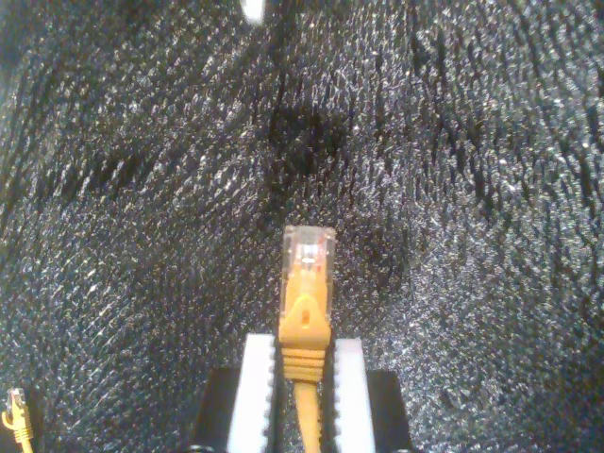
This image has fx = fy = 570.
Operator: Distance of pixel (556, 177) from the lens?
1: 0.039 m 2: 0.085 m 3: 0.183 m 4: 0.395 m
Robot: 4
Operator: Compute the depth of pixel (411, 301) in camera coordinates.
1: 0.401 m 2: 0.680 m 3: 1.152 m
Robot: 1
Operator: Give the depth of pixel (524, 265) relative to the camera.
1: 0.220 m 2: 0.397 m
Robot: 2
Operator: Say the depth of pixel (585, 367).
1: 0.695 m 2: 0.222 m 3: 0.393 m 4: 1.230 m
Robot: 3
